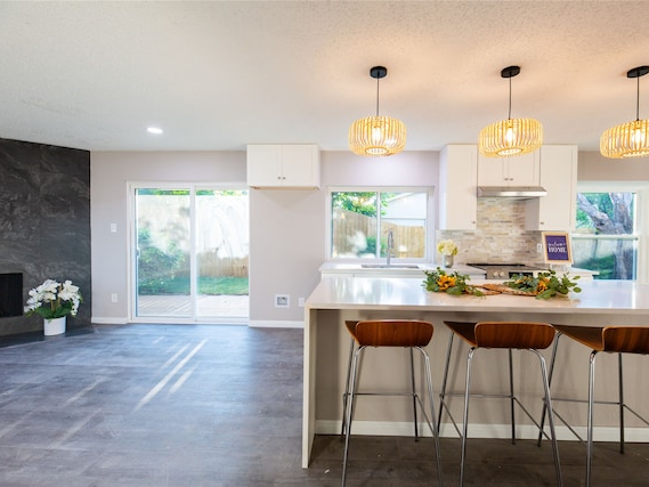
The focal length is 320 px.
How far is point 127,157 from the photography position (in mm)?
4426

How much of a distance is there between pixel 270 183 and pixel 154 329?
7.96 ft

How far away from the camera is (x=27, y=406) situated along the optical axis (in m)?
2.40

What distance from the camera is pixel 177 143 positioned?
3.99 meters

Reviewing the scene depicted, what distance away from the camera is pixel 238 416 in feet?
7.30

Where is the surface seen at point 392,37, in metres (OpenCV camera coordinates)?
(0.38, -1.14, 1.74)

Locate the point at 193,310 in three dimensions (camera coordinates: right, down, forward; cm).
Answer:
(-179, 92, 446)

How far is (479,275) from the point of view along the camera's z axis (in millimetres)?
3482

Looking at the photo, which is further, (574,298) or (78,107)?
(78,107)

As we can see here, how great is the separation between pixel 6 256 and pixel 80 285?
792 mm

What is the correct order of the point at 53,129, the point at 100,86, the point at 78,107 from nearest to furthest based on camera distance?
1. the point at 100,86
2. the point at 78,107
3. the point at 53,129

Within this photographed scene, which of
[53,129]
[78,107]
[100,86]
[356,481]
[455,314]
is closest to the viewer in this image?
[356,481]

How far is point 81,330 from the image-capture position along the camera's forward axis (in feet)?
13.7

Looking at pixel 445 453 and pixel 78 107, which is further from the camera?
pixel 78 107

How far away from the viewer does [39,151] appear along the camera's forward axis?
13.4ft

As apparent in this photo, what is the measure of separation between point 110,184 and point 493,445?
5.10 metres

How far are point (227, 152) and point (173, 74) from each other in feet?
6.77

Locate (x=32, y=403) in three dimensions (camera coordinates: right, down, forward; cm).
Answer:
(-213, 117, 245)

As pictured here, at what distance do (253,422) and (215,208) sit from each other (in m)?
3.05

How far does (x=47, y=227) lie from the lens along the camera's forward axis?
4.15 m

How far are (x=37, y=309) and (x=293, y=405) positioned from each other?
139 inches

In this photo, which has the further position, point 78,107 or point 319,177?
point 319,177

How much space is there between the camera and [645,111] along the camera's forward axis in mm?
2622
